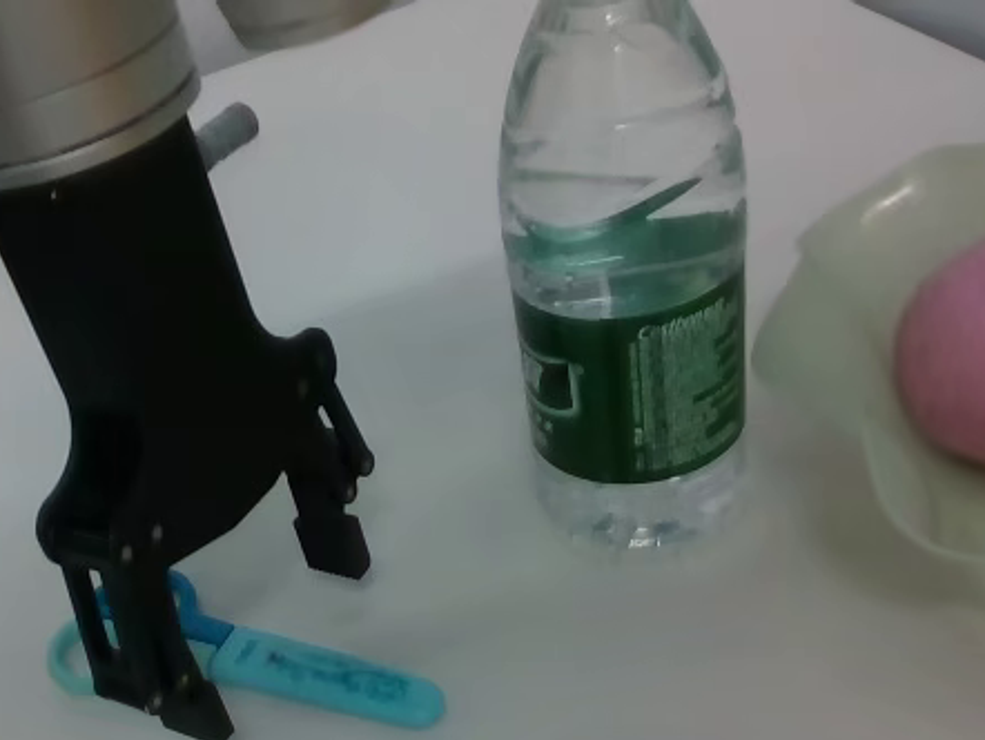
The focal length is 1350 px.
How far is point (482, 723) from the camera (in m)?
0.35
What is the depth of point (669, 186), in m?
0.32
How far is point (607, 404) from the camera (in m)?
0.35
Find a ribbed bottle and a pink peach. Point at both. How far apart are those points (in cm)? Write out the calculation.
Ribbed bottle: pixel (627, 277), depth ≈ 32.7 cm
Pink peach: pixel (957, 359), depth ≈ 35.4 cm
Gap across the image ≈ 9.3 cm
Depth gap = 35.4 - 32.7 = 2.7 cm
Total distance = √(gap across the image² + depth gap²) = √(9.3² + 2.7²) = 9.7 cm
